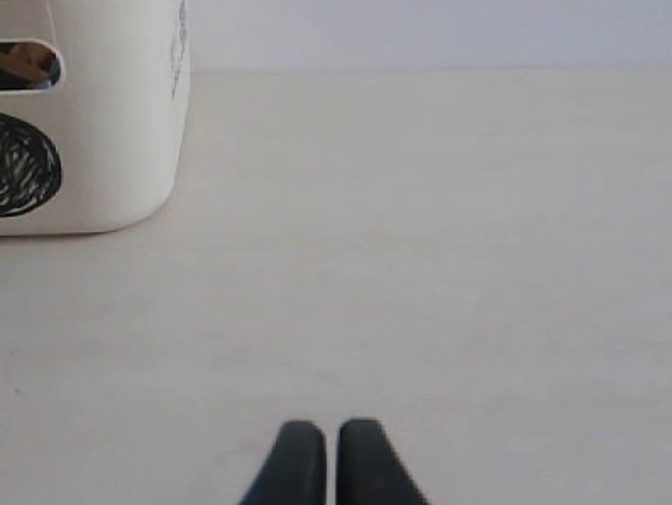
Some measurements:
Query: Guess how far the spot at pixel (109, 9) is from the lens. Use inches.
Result: 15.7 inches
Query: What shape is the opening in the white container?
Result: The visible part is a horizontal slot with a rounded end.
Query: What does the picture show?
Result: A mostly bare, pale surface with part of a white container marked with black scribbles at the upper left, and two dark gripper tips at the bottom.
Query: which is nearer, the spot at pixel (82, 353) or the spot at pixel (523, 77)
Result: the spot at pixel (82, 353)
Query: Guess how far the table at (566, 309) is from the lens. Use inches.
Result: 16.7 inches
